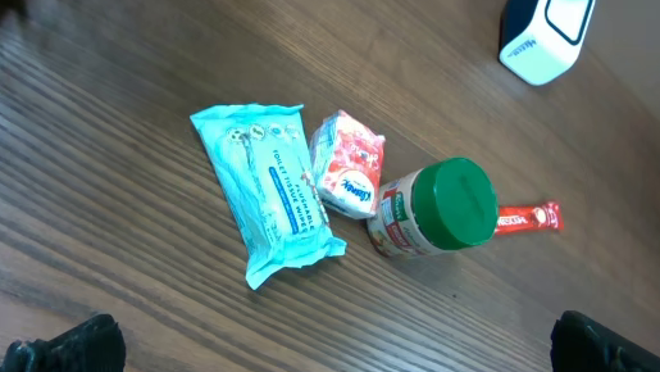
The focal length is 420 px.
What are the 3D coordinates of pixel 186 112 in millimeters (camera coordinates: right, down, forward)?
(-102, -52, 297)

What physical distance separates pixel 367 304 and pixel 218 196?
0.143 metres

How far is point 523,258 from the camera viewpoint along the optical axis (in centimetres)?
44.5

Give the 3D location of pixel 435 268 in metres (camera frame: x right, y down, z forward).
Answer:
(0.096, 0.075, 0.377)

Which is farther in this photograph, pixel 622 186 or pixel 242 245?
pixel 622 186

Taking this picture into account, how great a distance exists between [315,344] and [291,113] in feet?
0.561

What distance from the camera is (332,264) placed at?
0.324m

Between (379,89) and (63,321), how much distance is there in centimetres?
30.9

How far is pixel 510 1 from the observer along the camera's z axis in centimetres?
54.3

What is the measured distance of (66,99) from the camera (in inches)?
10.24

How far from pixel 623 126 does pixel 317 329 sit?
641 mm

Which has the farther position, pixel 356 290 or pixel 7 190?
pixel 356 290

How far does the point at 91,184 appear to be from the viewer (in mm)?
255

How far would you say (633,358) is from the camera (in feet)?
0.240

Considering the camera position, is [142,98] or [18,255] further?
[142,98]

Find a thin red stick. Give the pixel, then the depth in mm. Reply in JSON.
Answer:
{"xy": [527, 218], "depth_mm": 454}

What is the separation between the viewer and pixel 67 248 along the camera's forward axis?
0.240 m

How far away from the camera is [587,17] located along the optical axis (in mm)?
509
